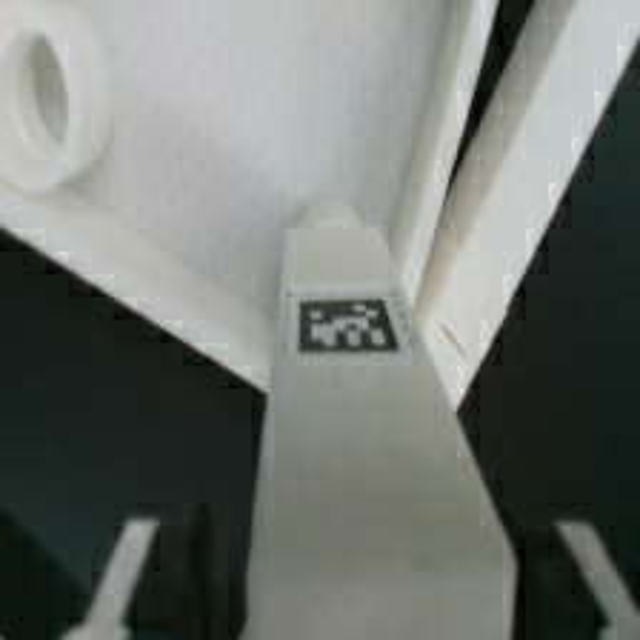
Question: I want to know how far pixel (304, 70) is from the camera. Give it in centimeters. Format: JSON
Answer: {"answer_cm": 16.5}

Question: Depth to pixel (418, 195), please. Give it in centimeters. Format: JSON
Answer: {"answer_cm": 15.3}

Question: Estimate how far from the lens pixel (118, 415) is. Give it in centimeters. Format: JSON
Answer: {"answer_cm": 18.8}

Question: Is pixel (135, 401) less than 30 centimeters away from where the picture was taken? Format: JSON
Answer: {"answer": true}

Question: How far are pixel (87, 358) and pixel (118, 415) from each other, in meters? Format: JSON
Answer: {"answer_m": 0.018}

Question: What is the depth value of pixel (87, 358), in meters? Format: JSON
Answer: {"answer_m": 0.183}

